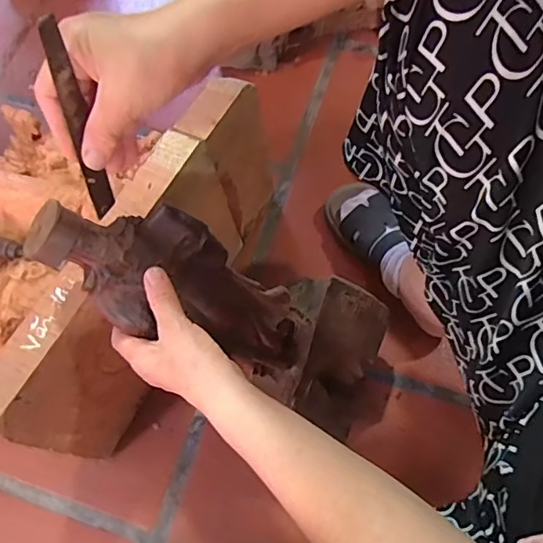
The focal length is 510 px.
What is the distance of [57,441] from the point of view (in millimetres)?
490

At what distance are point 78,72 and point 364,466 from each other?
31.1cm

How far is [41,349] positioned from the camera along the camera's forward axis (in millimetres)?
424

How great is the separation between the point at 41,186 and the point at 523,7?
456mm

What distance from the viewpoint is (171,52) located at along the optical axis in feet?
0.952

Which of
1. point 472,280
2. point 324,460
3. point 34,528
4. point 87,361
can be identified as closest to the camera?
point 324,460

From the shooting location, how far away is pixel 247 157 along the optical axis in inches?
23.35

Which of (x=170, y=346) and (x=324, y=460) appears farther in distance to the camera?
(x=170, y=346)

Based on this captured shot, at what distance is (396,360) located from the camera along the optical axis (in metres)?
0.638

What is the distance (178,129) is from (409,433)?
43.7 centimetres

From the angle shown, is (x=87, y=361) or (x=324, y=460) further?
(x=87, y=361)

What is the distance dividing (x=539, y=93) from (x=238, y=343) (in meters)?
0.307

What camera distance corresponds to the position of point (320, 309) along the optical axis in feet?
1.662

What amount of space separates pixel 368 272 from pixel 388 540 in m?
0.406

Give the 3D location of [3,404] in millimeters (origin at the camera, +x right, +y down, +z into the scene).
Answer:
(-213, 106, 405)

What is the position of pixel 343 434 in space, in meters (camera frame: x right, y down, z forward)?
(0.073, 0.164, 0.506)

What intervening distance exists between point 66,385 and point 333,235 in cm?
38.9

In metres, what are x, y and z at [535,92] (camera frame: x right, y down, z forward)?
(0.150, -0.102, 0.284)

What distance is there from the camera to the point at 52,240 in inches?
14.67

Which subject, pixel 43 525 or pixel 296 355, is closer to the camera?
pixel 296 355

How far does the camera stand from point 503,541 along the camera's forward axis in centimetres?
34.3

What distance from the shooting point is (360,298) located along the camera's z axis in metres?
0.533

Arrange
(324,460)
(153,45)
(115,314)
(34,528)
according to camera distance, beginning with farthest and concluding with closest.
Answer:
(34,528) > (115,314) > (324,460) > (153,45)
